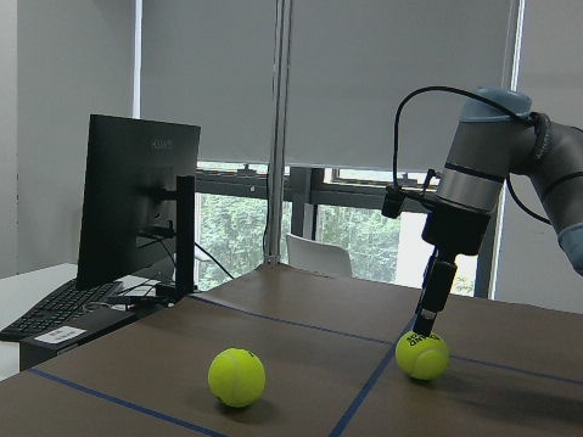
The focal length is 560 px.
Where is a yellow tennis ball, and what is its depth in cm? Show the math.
Position in the image: (235, 374)
Edges: (236, 348), (236, 407)
Span in the image = 407 - 348 = 59 px
Real span ≈ 6.6 cm
Distance = focal length · real span / span in the image = 560 · 6.6 / 59 = 62.6 cm
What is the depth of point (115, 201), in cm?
106.1
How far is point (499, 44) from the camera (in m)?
2.212
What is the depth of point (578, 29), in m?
2.080
